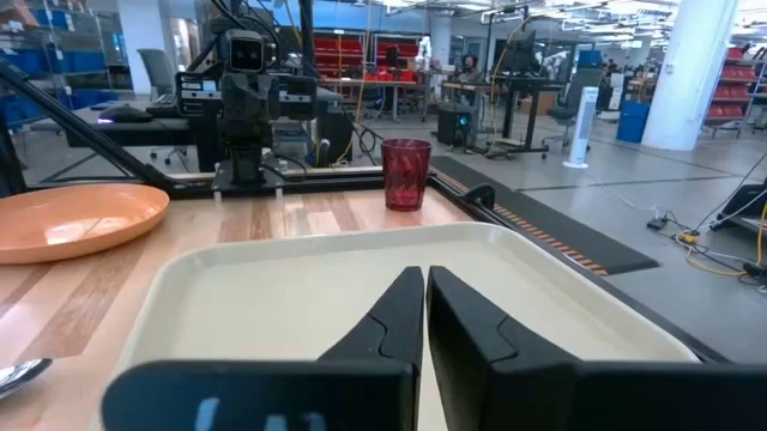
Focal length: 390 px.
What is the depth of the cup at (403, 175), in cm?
65.9
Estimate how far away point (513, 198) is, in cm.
335.9
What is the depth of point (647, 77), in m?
5.14
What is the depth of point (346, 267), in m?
0.48
